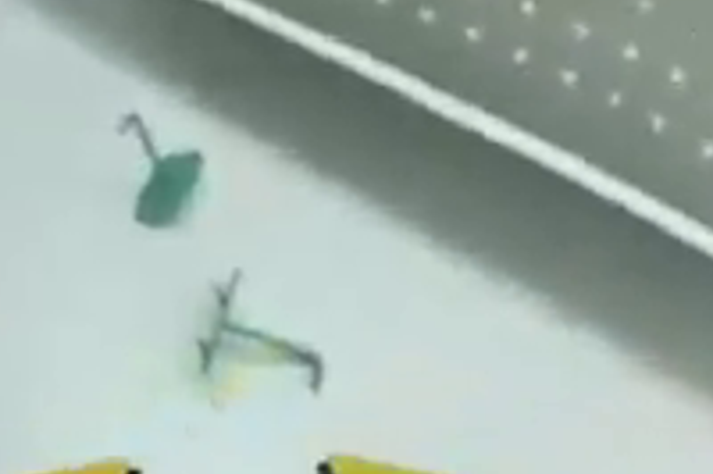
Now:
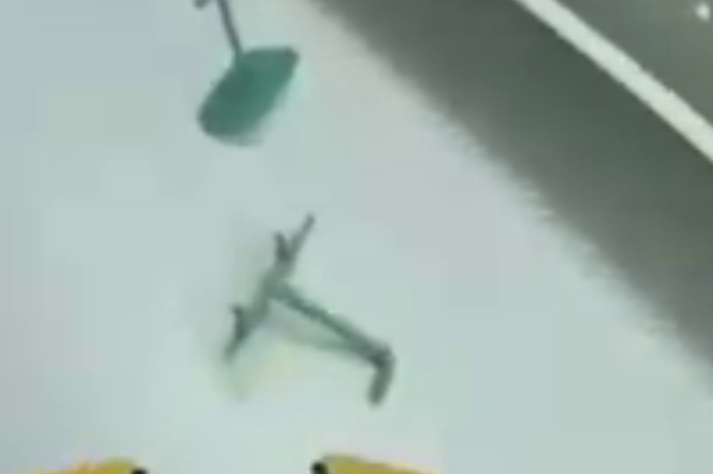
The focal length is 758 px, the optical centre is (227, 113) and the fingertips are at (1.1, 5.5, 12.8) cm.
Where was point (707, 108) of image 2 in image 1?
[578, 148]
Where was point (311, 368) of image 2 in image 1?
[262, 378]
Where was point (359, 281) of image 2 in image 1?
[288, 311]
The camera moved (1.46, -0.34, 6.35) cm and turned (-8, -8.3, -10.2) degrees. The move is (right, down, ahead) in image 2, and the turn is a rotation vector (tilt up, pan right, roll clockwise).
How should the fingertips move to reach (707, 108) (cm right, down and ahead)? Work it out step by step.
Same point in image 1: (578, 148)
Lens distortion: too large to triangulate
Estimated depth ~ 25.6 cm
Right of the camera ~ 18.9 cm
Down from the camera ~ -0.2 cm
From the fingertips = (right, down, depth) - fingertips = (18.9, -0.2, 25.6) - (1.1, 5.5, 12.8) = (17.8, -5.7, 12.8) cm
Between the fingers? no
